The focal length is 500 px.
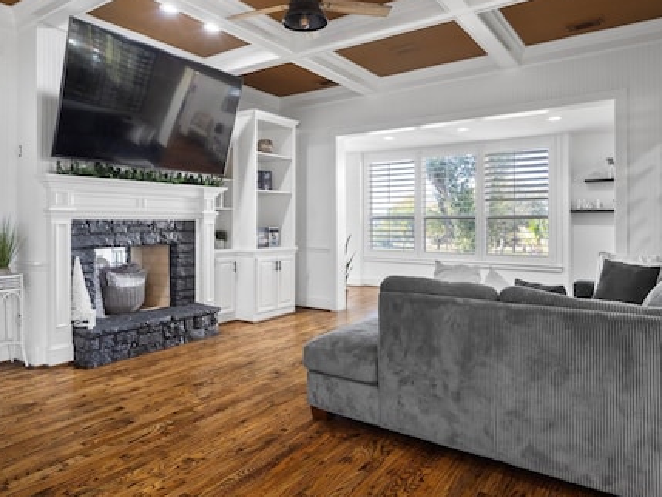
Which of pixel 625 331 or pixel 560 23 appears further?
pixel 560 23

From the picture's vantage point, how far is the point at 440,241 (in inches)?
334

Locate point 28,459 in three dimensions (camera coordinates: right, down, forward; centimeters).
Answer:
(-148, 102, 242)

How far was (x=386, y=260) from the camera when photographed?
29.7 ft

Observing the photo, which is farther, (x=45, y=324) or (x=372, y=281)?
(x=372, y=281)

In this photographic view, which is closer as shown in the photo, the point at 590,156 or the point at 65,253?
the point at 65,253

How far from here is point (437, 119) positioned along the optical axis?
5.55 meters

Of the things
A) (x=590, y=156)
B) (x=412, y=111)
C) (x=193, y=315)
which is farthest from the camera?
(x=590, y=156)

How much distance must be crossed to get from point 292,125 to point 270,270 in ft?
6.01

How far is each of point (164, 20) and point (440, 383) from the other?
3501 mm

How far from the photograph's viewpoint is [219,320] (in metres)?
5.63

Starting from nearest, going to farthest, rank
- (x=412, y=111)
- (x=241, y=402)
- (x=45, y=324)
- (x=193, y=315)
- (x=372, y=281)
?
(x=241, y=402), (x=45, y=324), (x=193, y=315), (x=412, y=111), (x=372, y=281)

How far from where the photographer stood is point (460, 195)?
27.1ft

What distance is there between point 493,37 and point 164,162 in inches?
122

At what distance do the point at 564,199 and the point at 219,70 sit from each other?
523 cm

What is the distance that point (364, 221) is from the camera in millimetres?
9264

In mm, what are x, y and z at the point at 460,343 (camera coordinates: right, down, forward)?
(601, 439, 2413)

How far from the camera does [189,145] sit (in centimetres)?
473

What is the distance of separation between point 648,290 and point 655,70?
7.14 ft

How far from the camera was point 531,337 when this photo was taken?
7.38ft

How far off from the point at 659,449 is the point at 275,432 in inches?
69.1

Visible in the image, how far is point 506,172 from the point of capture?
781 centimetres

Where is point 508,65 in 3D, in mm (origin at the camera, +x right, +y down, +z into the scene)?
(1750, -1820, 4979)
